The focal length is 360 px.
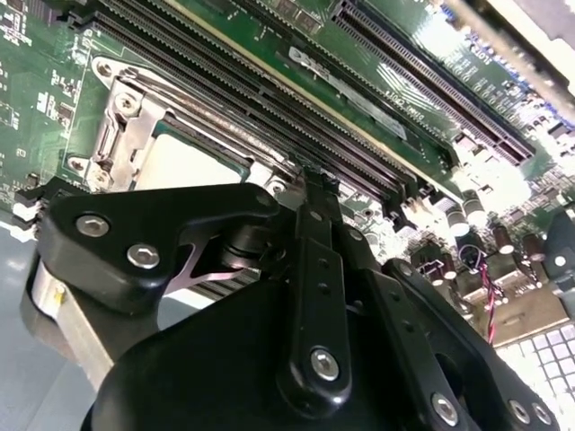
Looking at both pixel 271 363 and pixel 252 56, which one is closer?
pixel 271 363

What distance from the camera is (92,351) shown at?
6.6 centimetres

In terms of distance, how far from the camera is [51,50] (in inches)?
5.17

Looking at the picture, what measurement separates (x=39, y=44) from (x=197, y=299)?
156 mm

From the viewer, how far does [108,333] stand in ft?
0.216

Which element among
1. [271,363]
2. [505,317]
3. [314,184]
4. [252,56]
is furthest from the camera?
[505,317]

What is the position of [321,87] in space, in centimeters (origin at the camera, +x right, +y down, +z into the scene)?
(1.0, -3.7, 10.4)

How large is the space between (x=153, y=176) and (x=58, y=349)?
0.091 m

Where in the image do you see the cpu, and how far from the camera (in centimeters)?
[183,162], 15.0 centimeters

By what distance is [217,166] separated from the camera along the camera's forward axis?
151mm

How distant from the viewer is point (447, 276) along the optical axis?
0.579 feet

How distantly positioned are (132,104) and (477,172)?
14.2 centimetres

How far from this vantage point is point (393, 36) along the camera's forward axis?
4.21 inches

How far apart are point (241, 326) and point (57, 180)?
0.153 meters

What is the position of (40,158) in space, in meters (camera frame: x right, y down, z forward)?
(-0.117, -0.026, 0.168)

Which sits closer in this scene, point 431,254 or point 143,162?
point 143,162

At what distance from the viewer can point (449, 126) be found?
5.29 inches

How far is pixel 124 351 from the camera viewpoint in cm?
6.4
